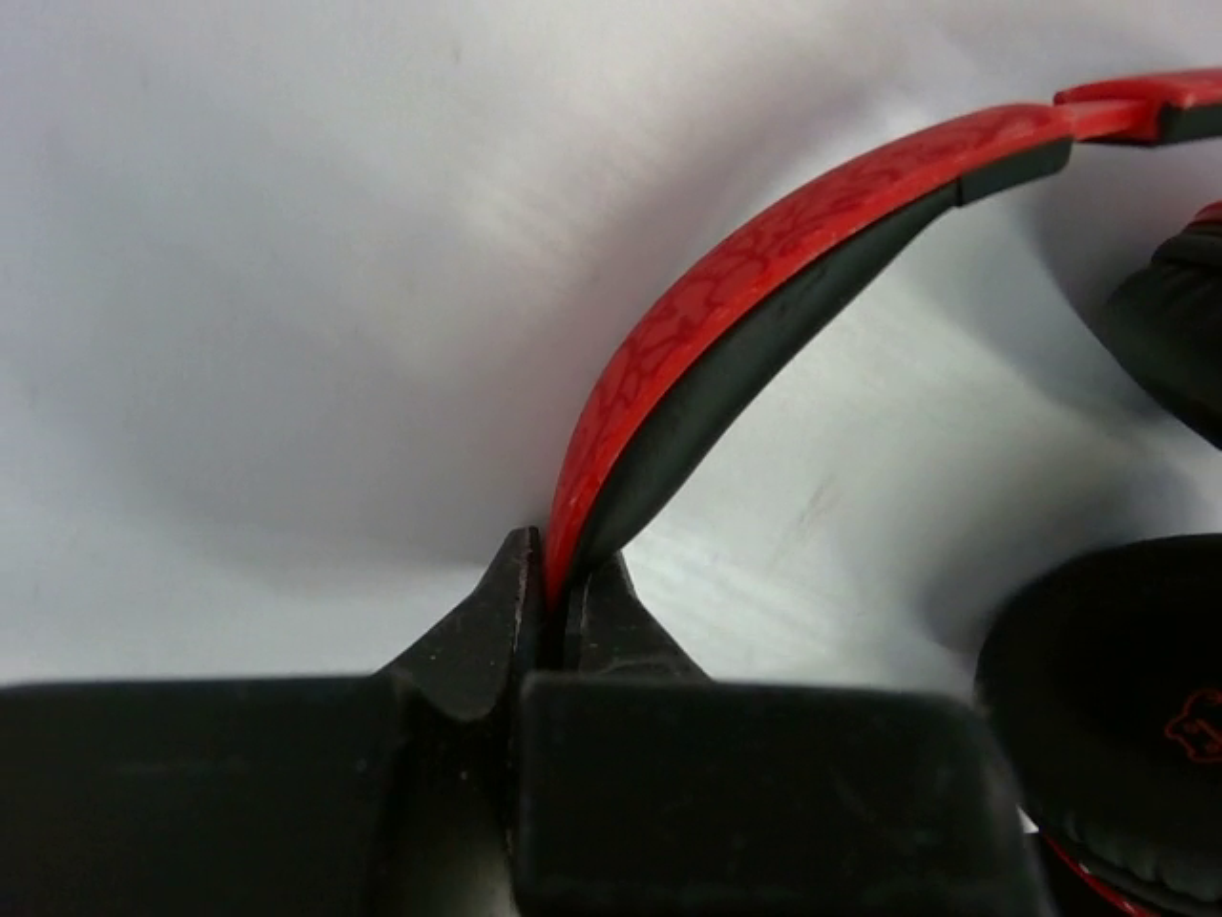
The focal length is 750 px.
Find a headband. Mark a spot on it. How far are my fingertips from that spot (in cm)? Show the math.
Where the fingertips would meet: pixel (569, 550), depth ~ 14.9 cm
Headband: pixel (764, 287), depth ~ 9.7 cm
Forward = object depth - fingertip depth = 9.7 - 14.9 = -5.2 cm
Right of the fingertips ~ 2.7 cm
Down from the fingertips ~ -4.0 cm
Total distance = sqrt(forward**2 + right**2 + down**2) = sqrt((-5.2)**2 + 2.7**2 + (-4.0)**2) = 7.1 cm
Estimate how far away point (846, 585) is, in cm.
17.1
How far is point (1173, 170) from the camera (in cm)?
14.3
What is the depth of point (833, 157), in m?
0.129
